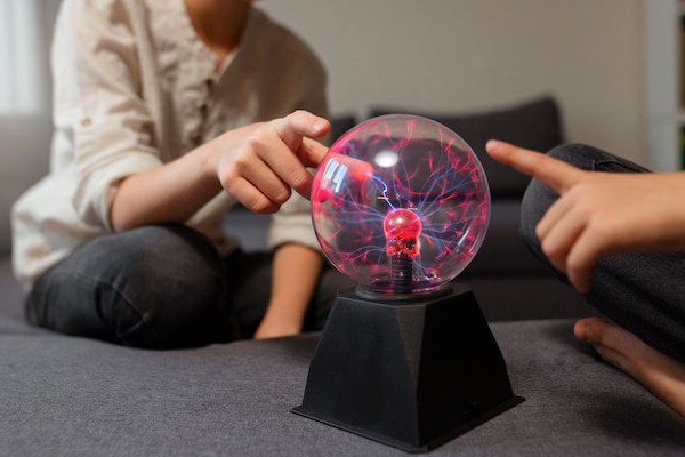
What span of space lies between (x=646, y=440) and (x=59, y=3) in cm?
285

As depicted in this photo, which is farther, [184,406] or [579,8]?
[579,8]

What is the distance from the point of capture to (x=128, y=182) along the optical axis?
1056 mm

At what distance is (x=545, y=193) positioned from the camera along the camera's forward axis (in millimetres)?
842

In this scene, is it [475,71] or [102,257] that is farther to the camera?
[475,71]

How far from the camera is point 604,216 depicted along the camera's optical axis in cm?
57

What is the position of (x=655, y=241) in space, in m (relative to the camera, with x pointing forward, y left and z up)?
(0.59, -0.27, -0.01)

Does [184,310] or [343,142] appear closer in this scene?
[343,142]

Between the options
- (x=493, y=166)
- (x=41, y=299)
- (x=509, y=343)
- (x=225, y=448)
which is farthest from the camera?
(x=493, y=166)

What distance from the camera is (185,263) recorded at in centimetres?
104

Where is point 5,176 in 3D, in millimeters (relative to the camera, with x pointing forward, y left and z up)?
(2226, 1088, 168)

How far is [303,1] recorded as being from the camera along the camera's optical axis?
9.74 ft

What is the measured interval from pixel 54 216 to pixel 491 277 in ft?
4.15

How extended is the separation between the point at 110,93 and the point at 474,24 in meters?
2.19

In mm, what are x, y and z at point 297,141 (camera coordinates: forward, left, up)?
(810, 53, 103)

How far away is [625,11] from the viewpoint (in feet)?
9.83

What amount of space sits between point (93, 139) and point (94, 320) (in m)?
0.29

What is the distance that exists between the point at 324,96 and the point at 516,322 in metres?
0.65

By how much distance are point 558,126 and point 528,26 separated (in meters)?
0.54

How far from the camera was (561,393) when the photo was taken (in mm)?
780

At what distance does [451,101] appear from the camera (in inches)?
121

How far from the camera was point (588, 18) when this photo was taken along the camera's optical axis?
300 centimetres

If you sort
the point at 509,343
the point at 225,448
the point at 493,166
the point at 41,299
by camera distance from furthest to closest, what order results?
1. the point at 493,166
2. the point at 41,299
3. the point at 509,343
4. the point at 225,448
